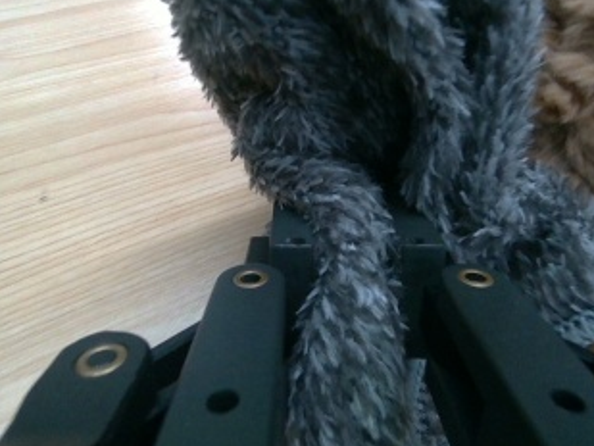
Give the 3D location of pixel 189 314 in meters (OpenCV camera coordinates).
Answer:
(-0.037, 0.032, 0.145)

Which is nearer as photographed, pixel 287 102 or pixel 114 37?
pixel 287 102

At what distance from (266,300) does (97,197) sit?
12.7 cm

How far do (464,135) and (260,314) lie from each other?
0.061m

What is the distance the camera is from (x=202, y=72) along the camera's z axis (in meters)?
0.103

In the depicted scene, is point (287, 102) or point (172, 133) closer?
point (287, 102)

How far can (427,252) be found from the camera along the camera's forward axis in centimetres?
8.2

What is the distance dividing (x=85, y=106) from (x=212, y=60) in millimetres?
126

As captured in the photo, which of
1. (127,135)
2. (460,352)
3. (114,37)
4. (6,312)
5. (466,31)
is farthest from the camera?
(114,37)

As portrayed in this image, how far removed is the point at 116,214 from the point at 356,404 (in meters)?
0.131

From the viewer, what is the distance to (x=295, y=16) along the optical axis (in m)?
0.092

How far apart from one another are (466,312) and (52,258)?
0.484ft

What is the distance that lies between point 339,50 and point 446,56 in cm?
2.4

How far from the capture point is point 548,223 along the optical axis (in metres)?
0.097

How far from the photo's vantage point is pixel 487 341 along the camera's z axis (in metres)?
0.060

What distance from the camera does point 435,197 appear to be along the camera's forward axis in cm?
9.5

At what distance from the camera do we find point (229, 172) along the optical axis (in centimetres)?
17.8

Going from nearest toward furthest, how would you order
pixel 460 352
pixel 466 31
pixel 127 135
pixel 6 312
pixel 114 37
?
pixel 460 352, pixel 466 31, pixel 6 312, pixel 127 135, pixel 114 37

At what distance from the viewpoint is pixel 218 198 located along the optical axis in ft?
0.560

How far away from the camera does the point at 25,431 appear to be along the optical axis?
49 mm

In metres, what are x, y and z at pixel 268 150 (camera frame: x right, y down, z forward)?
(-0.007, -0.017, 0.101)

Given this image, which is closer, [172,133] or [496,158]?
[496,158]

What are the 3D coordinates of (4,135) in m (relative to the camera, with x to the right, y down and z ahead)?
(-0.128, -0.038, 0.187)
